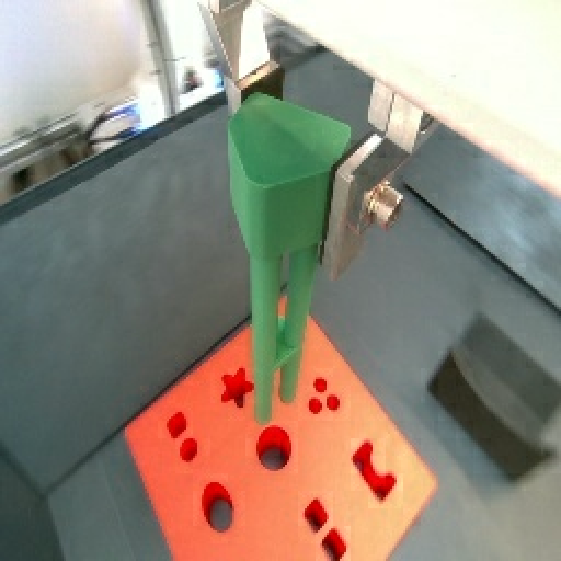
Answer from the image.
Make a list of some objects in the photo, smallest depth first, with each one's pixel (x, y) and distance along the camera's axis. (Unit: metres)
red board with holes: [331, 476]; 0.341 m
dark gray block: [502, 399]; 0.428 m

